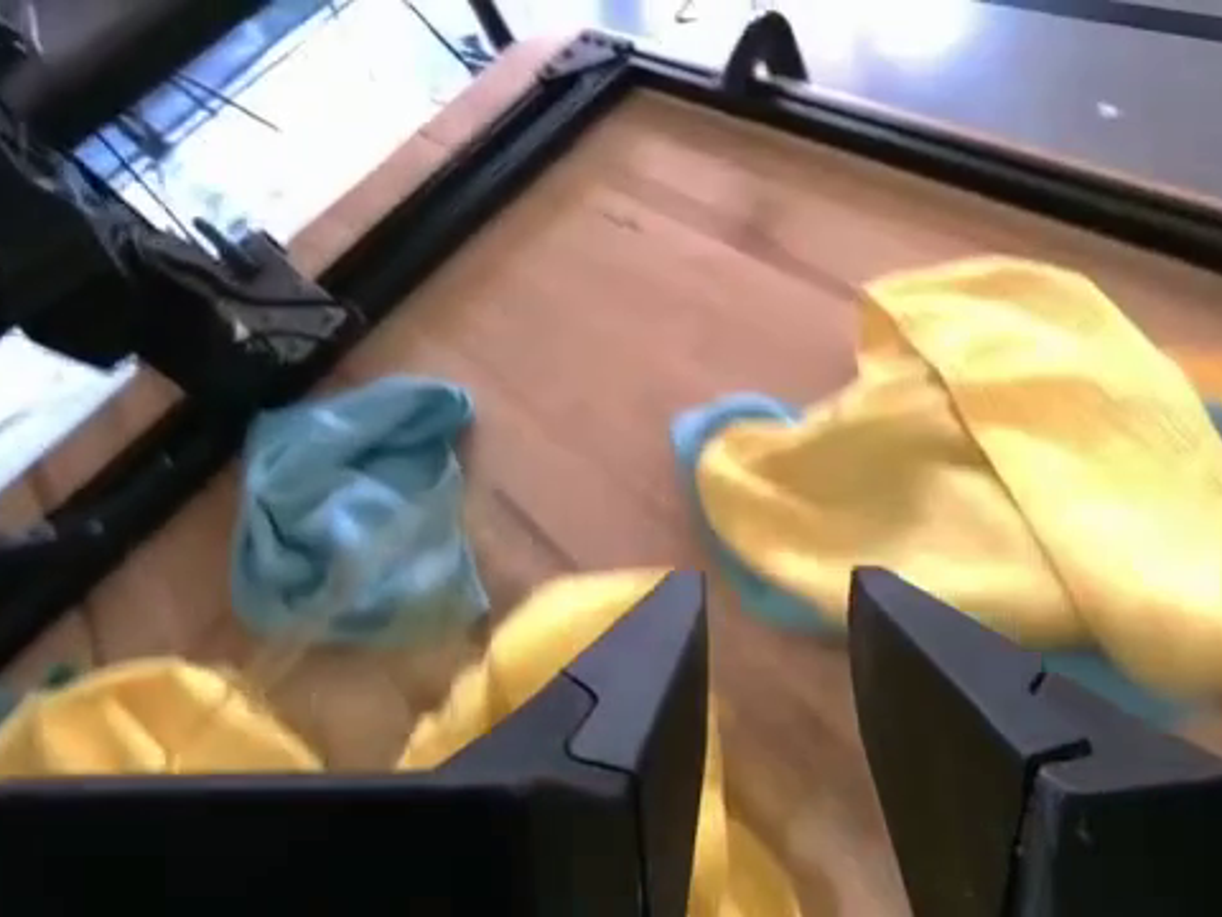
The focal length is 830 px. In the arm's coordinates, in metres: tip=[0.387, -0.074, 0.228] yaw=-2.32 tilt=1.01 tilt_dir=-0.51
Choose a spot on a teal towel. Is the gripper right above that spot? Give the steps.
Teal towel: at (352, 561)
Going straight down, the gripper lands at: (976, 873)
Gap right in the image ≈ -0.282 m
Gap up in the image ≈ 0.152 m
Image right, in the arm's axes = (cos(yaw), sin(yaw)) = (cos(-2.32), sin(-2.32)) = (-0.681, -0.732)
Image up, in the arm's axes = (-sin(yaw), cos(yaw)) = (0.732, -0.681)
Move = gap right × image right + gap up × image up = -0.282 × (-0.681, -0.732) + 0.152 × (0.732, -0.681) = (0.303, 0.103) m
Target = tip + move = (0.387, -0.074) + (0.303, 0.103) = (0.690, 0.029) m
Distance to move = √(0.303² + 0.103²) = 0.320 m
Lined up (within 0.02 m)? 0.320 ≥ 0.02, so no
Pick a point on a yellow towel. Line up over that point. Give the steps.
Yellow towel: at (1014, 469)
Going straight down, the gripper lands at: (976, 873)
Gap right in the image ≈ 0.041 m
Gap up in the image ≈ 0.123 m
Image right, in the arm's axes = (cos(yaw), sin(yaw)) = (cos(-2.32), sin(-2.32)) = (-0.681, -0.732)
Image up, in the arm's axes = (-sin(yaw), cos(yaw)) = (0.732, -0.681)
Move = gap right × image right + gap up × image up = 0.041 × (-0.681, -0.732) + 0.123 × (0.732, -0.681) = (0.062, -0.114) m
Target = tip + move = (0.387, -0.074) + (0.062, -0.114) = (0.449, -0.188) m
Distance to move = √(0.062² + (-0.114)²) = 0.130 m
Lined up already (within 0.02 m)? 0.130 ≥ 0.02, so no
